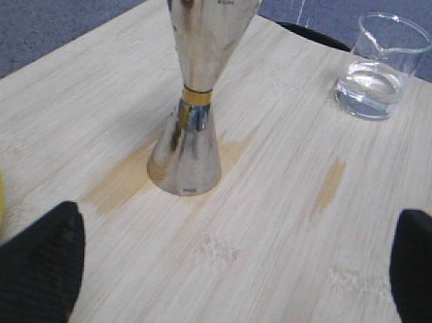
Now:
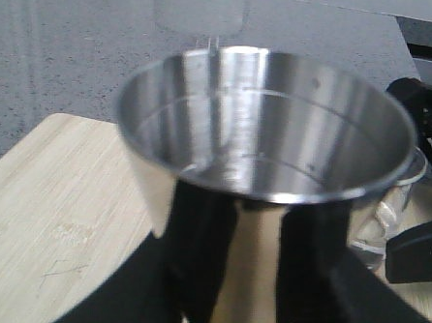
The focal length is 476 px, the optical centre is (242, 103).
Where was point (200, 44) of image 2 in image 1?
out of view
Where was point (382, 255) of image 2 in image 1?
[384, 110]
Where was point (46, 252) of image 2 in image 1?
[166, 57]
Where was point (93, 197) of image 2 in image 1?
hidden
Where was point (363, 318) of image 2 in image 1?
on the gripper
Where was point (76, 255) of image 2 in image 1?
hidden
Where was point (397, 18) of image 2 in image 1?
out of view
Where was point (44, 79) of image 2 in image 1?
out of view
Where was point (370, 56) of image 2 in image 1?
out of view
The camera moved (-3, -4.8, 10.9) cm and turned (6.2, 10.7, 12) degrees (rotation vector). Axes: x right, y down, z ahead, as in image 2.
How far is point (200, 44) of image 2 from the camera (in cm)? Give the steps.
Same point in image 1: out of view, so can't triangulate
Depth ≈ 52.8 cm
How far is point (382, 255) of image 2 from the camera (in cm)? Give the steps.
Same point in image 1: (384, 110)
Lens distortion: small
Without the rotation = (384, 110) rotated by (-6.2, -10.7, -12) degrees = (296, 141)
Shift in y = 141 - 255 = -114 px
Pixels from centre = 141 - 103 = 38 px
Depth = (focal length × move down - pixels from centre × move ahead) / shift = (476 × (-4.8) - 38 × 10.9) / (-114) = (-2284.8 - 414.2) / (-114) = -2699 / (-114) = 23.7 cm
